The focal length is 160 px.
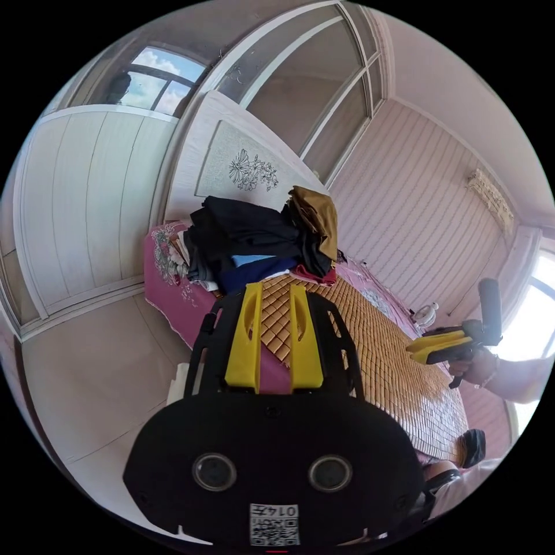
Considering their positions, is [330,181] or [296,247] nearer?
[296,247]

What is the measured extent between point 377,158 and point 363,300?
1.902 metres

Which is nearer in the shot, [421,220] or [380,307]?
[380,307]

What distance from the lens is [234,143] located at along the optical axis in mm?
519

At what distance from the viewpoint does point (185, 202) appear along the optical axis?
0.539m

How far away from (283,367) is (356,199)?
6.933ft

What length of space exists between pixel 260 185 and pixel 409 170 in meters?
1.984

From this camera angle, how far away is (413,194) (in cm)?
142.0

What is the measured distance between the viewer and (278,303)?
1.575ft

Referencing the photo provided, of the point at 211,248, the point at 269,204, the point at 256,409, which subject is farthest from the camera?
the point at 269,204

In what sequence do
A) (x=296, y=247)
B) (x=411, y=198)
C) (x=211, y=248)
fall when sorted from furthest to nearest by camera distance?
(x=411, y=198)
(x=296, y=247)
(x=211, y=248)

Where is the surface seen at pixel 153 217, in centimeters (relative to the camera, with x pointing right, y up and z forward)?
(-57.8, 29.6, 56.5)

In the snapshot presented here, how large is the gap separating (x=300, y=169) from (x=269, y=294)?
1.068 m

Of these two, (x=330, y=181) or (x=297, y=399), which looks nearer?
(x=297, y=399)

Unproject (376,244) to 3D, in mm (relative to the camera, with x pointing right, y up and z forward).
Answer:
(1208, 478, 1824)

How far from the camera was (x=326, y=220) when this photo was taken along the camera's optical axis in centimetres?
62.6

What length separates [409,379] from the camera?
508mm

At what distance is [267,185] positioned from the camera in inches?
33.77

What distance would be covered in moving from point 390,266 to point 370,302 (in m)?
1.172

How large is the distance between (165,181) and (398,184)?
7.536 ft

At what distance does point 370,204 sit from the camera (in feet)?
5.602

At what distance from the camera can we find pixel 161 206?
1.820ft

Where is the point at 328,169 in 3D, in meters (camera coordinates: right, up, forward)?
(0.597, 1.425, 1.712)
